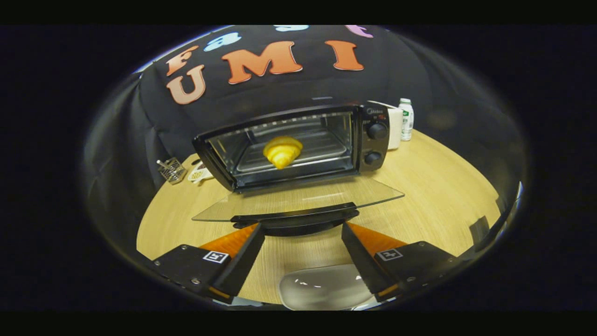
Q: Depth estimate for the small white bottle at 406,119, please. Roughly is fine.
A: Relative to the camera, the small white bottle at 406,119 sits at a depth of 16 in.
Q: Which is nearer in depth, the golden-yellow croissant at 283,150 or the spot at 203,96?
A: Looking at the golden-yellow croissant at 283,150 and the spot at 203,96, the camera sits closer to the golden-yellow croissant at 283,150.
Q: Estimate the distance that separates the spot at 337,235 and the golden-yellow croissant at 283,150. Roughly is fine.
A: The 3D distance between the spot at 337,235 and the golden-yellow croissant at 283,150 comes to 8 in.
Q: Please compute the straight-line distance between the spot at 236,146 and the small white bottle at 406,119. Roughly is fine.
A: Between the spot at 236,146 and the small white bottle at 406,119, the distance is 21 in.
Q: Need to know if the spot at 214,180 is further from the camera than the spot at 236,146.
A: yes
Q: I'd like to know which is nearer the camera: the spot at 337,235 or the spot at 356,190.
A: Looking at the spot at 337,235 and the spot at 356,190, what sits nearer the lens is the spot at 337,235.
Q: At what distance from the camera does the spot at 339,80 appear? Roughly is fine.
A: From the lens, the spot at 339,80 is about 24 in away.
Q: Please report the distance between the lens and the spot at 309,238. Roughly is fine.
A: Along the camera's viewing axis, the spot at 309,238 is 9 in out.
